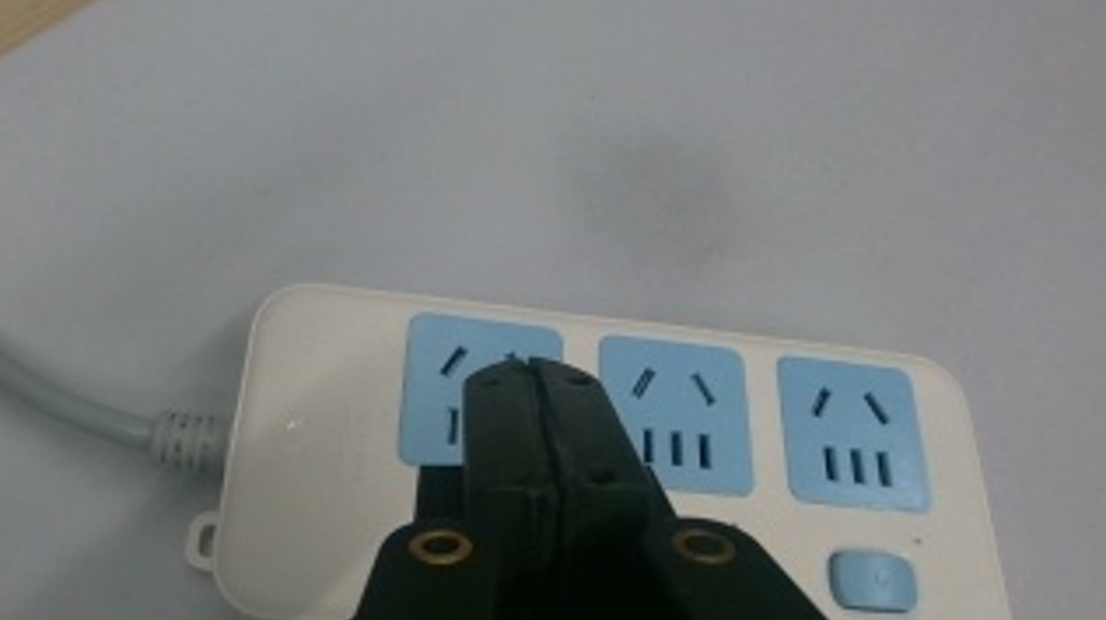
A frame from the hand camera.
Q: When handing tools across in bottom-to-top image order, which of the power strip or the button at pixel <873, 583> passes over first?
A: the button
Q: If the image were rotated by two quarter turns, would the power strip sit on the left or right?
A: left
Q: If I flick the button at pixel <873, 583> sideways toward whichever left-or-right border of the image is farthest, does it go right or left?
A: left
